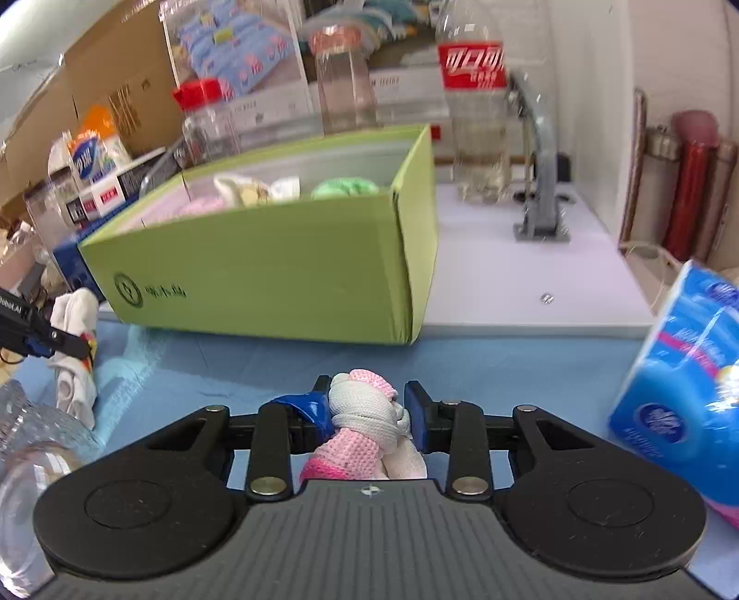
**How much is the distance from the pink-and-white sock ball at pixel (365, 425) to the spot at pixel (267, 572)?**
7.0 cm

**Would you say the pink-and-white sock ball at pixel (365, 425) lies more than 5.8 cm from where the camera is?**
Yes

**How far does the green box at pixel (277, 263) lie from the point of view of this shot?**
16.2 cm

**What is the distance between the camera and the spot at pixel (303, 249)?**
15.2 cm

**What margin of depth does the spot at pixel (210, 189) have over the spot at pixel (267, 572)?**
28.6 cm

